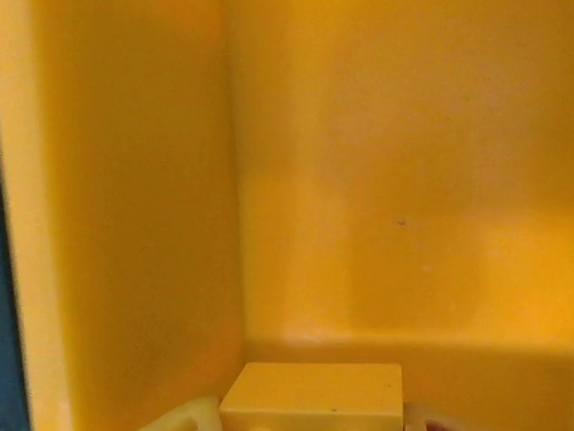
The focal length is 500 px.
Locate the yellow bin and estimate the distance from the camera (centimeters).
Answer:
[416, 132], 13.6 centimeters

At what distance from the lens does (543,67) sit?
0.126m

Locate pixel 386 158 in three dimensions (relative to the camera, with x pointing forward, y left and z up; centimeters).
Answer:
(13.9, -2.8, 1.6)

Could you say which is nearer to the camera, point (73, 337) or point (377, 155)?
point (73, 337)

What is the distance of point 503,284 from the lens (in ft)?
0.437

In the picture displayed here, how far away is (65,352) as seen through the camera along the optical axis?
0.273ft

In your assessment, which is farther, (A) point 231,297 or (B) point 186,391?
(A) point 231,297

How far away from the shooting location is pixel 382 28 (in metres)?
0.136

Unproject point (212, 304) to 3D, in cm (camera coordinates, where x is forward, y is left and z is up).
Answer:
(13.3, 2.0, -2.4)

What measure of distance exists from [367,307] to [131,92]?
8.8 cm

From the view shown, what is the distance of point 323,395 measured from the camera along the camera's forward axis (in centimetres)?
7.8

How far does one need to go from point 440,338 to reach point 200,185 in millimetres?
81

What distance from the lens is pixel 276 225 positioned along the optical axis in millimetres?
150

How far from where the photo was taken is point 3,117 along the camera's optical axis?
0.265ft

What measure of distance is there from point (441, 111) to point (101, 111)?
8.7 cm

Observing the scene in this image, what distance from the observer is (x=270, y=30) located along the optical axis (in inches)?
5.65

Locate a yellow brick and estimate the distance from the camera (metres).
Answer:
(313, 406), 0.075 metres

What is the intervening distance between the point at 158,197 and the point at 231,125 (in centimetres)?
4.7

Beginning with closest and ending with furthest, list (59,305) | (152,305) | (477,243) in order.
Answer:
(59,305)
(152,305)
(477,243)
